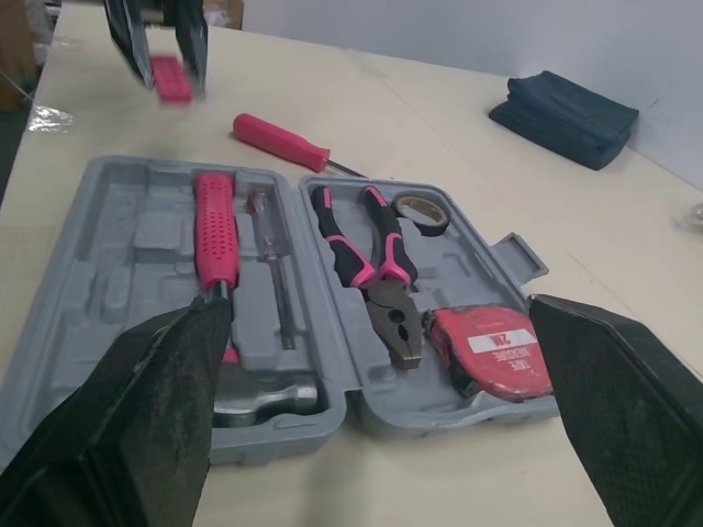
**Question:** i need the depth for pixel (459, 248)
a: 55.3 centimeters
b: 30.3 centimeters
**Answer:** b

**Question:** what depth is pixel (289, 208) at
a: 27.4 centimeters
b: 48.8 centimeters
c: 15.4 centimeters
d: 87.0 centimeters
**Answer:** a

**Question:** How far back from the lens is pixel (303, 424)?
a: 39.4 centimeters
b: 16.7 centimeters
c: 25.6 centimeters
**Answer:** b

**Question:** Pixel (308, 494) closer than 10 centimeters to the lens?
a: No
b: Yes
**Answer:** a

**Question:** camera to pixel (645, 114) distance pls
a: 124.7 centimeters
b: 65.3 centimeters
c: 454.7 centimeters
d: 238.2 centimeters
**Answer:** b

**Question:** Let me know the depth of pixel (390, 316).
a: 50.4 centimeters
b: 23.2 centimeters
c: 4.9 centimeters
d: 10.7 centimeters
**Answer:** b

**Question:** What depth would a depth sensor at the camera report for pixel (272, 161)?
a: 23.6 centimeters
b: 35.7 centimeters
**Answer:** b

